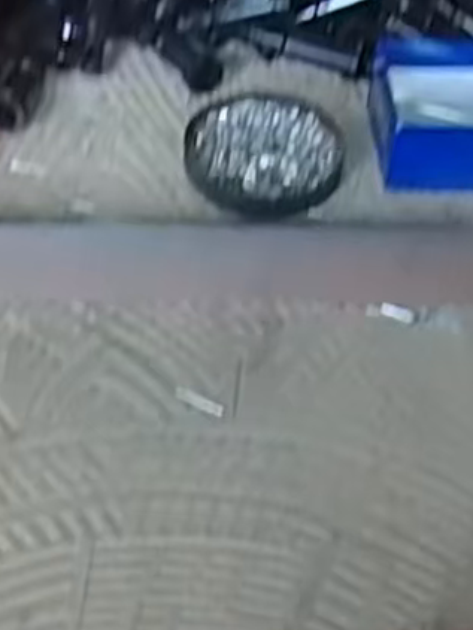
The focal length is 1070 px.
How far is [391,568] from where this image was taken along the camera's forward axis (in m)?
0.428

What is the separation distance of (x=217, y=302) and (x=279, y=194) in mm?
80

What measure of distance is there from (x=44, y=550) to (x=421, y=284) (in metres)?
0.217

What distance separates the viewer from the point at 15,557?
1.391 ft

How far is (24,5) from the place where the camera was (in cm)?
62.1

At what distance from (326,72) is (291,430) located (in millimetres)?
260

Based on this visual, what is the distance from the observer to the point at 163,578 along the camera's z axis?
421 mm

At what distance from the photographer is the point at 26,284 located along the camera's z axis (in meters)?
0.514

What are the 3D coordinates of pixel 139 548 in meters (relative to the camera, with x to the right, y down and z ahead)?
(-0.037, 0.090, 0.430)

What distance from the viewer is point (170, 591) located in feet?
1.369

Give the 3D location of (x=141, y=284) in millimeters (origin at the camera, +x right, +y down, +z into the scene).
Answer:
(-45, -15, 518)

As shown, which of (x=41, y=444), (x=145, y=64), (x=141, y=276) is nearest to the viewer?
(x=41, y=444)

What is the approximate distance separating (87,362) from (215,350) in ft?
0.189

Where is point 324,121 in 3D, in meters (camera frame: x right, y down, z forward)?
(0.050, -0.109, 0.595)

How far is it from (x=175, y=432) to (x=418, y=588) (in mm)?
120

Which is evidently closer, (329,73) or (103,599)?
(103,599)

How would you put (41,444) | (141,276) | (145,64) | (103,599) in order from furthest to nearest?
1. (145,64)
2. (141,276)
3. (41,444)
4. (103,599)

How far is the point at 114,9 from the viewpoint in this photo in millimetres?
626

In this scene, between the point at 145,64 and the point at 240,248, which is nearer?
the point at 240,248

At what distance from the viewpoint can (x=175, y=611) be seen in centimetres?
41.2

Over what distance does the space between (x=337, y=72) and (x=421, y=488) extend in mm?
287

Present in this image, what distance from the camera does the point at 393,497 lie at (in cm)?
45.0
